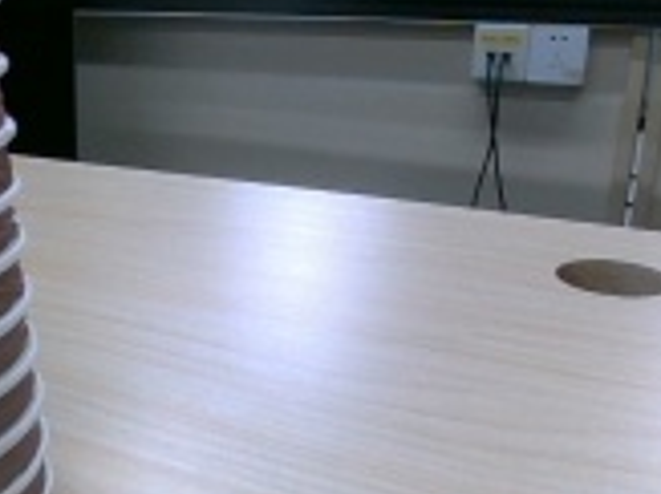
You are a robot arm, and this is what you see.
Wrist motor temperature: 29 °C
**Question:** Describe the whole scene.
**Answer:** A light wood-grain tabletop with a shiny patch of reflected light fills most of the view, and it has a round hole near the right edge. Behind it is a greyish wall or panel with white sockets and two black cables hanging down. A brown object wrapped in a white coil is partly visible at the left edge.

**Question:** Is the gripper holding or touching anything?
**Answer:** No object can be seen being held or touched by the gripper.

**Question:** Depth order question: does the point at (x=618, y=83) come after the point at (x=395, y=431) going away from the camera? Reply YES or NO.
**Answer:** YES

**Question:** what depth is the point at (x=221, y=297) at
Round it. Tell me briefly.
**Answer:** The point at (x=221, y=297) is at a depth of 37 centimetres.

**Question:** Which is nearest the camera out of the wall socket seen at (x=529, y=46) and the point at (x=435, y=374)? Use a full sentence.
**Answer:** Comparing the wall socket seen at (x=529, y=46) with the point at (x=435, y=374), the nearer to the camera is the point at (x=435, y=374).

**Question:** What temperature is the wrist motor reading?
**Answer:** The wrist motor is reading 29 °C.

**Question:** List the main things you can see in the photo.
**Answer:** Wooden table, wall sockets, black cables, round hole, white coil

